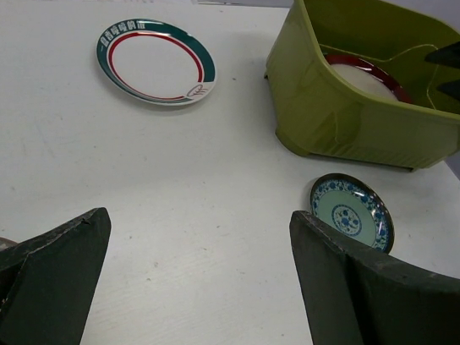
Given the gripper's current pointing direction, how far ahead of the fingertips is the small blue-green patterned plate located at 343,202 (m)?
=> 0.229 m
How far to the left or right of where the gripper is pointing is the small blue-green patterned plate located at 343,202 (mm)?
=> 218 mm to the right
